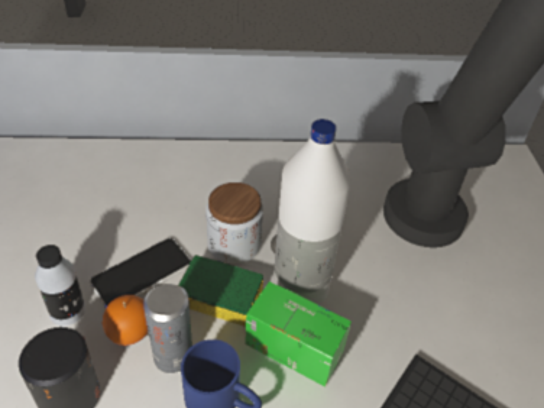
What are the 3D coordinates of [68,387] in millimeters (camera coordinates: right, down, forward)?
(-229, 206, 650)

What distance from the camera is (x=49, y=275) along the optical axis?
0.73m

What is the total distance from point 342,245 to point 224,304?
238 millimetres

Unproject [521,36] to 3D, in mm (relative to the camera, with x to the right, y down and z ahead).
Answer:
(281, -188, 606)

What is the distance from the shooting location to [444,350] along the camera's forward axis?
2.638 ft

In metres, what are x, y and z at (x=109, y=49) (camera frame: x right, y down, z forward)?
(-0.292, -0.277, 0.984)

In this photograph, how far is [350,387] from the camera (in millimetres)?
760

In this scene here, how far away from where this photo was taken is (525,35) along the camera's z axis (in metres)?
0.60

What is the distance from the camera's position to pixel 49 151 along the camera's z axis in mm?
1055

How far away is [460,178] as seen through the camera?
0.87 m

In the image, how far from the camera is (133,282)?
0.85 meters

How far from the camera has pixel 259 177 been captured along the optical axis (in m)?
1.03

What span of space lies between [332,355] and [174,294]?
0.21 metres

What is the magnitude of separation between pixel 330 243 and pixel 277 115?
1.395 ft

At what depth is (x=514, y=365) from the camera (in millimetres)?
794
